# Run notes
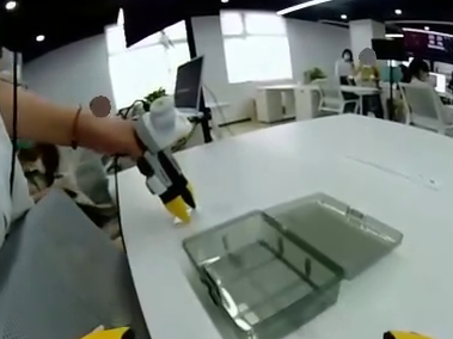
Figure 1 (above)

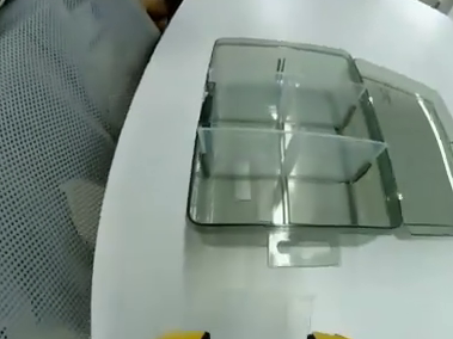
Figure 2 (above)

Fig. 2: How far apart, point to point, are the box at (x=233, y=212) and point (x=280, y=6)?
I'd say 0.352m.
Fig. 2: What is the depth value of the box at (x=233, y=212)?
I'd say 0.167m.
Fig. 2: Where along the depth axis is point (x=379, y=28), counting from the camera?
About 0.328m.
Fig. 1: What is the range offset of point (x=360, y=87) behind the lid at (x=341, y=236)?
Approximately 3.134m.
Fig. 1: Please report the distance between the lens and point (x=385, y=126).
Roughly 0.962m from the viewpoint.
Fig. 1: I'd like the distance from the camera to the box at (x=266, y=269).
Maybe 0.293m.
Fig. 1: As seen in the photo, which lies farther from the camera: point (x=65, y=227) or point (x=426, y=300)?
Point (x=65, y=227) is the more distant one.
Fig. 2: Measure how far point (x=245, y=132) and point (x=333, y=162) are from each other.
approx 0.066m
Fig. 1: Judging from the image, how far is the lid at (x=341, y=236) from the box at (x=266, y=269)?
0.108m or so.
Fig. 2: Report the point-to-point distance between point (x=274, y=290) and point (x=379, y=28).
My estimate is 0.441m.
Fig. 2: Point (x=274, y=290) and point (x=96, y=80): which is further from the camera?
The farther one is point (x=96, y=80).
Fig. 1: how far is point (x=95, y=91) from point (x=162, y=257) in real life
4.956m or so.
